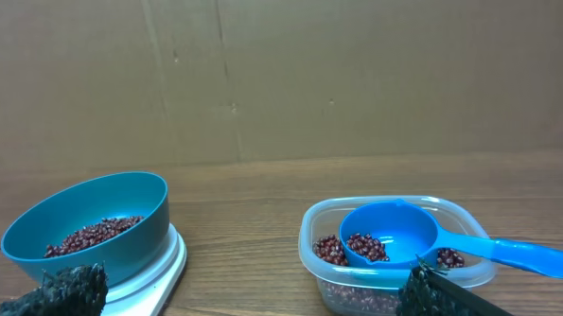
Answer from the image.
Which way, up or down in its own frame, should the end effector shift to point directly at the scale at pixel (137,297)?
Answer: Down
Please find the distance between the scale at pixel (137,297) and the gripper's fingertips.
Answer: Approximately 270mm
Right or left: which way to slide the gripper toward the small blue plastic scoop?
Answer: Right
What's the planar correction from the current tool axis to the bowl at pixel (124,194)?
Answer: Left 181mm, then down 131mm
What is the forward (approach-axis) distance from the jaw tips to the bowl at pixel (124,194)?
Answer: Approximately 287mm
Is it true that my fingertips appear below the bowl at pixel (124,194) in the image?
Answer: Yes
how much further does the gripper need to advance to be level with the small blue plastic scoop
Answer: Approximately 196mm
